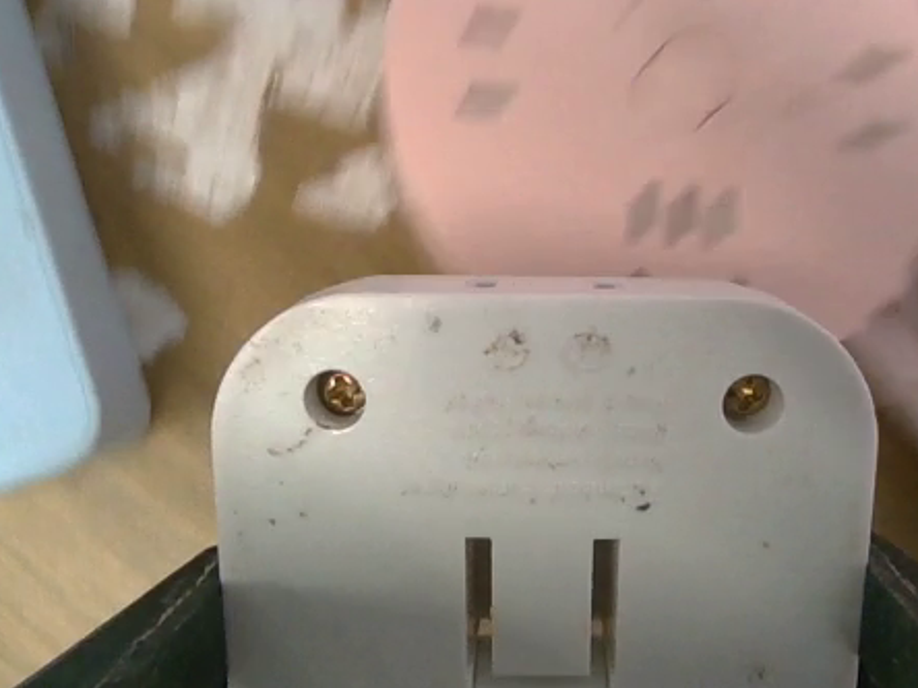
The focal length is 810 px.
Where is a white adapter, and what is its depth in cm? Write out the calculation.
Pixel: (546, 523)
Edges: (221, 535), (868, 541)
Size in pixels = √((868 - 221)² + (541 - 535)²) = 647 px
Actual size ≈ 6.5 cm
Distance from the camera = focal length × actual size / size in pixels = 810 × 6.5 / 647 = 8.1 cm
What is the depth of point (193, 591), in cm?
7.9
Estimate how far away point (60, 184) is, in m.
0.133
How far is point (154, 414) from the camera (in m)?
0.147
